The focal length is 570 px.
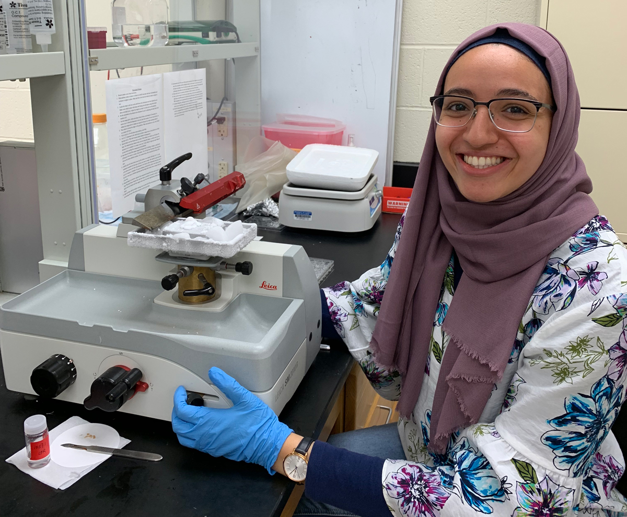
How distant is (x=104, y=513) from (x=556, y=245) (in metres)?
0.82

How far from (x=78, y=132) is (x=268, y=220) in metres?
1.04

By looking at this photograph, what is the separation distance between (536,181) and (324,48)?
5.35 feet

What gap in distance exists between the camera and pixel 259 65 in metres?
2.46

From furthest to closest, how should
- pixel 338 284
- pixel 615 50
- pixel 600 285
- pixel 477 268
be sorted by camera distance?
pixel 615 50, pixel 338 284, pixel 477 268, pixel 600 285

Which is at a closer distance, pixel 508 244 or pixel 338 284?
pixel 508 244

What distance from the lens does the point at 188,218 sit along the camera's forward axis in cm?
109

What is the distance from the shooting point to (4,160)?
56.2 inches

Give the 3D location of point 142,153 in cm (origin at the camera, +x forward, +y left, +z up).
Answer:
(163, 49, 30)

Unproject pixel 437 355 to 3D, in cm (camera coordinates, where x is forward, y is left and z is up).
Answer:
(112, -24, -19)

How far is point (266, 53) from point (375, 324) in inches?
64.3

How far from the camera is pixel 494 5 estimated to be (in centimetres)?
225

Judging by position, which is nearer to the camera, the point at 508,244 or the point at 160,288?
the point at 508,244

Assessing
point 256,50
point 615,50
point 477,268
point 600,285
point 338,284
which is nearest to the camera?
point 600,285

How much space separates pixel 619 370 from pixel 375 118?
1.78 m

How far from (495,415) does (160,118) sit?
1.26m

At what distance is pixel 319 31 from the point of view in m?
2.39

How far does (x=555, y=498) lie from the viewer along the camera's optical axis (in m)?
0.82

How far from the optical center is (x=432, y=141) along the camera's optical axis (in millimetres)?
1155

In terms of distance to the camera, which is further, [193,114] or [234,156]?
[234,156]

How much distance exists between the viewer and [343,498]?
0.92 metres

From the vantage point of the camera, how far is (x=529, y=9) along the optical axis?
2219mm

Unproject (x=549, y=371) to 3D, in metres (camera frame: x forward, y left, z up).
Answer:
(0.85, -0.35, -0.17)
